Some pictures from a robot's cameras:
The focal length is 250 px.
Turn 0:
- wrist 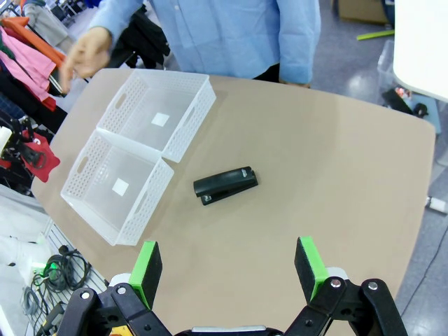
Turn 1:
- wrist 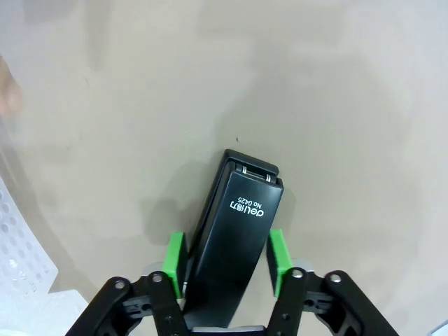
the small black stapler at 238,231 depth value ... 116 mm
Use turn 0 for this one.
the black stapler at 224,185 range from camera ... 463 mm
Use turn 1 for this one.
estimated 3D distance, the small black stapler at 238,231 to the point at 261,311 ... 119 mm
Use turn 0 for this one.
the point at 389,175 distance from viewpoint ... 396 mm
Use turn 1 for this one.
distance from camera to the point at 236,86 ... 130 mm
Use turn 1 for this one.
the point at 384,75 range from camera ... 124 mm
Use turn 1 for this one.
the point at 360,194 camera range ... 152 mm
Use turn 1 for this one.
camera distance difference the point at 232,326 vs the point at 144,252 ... 29 mm
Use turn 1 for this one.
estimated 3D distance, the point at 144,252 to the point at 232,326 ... 107 mm
